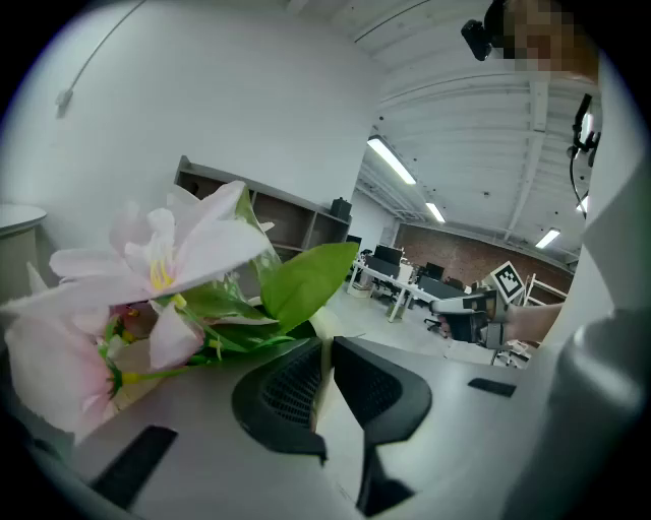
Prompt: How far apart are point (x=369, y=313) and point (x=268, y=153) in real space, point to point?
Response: 2.86 metres

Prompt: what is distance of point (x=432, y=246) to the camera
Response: 4.45 metres

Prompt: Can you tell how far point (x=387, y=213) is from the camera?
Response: 4.91 metres

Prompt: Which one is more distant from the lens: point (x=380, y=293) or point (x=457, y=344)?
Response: point (x=380, y=293)

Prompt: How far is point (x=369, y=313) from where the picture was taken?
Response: 2.78 metres

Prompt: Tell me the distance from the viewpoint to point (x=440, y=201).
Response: 3.27 metres

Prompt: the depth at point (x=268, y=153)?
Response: 0.67 metres

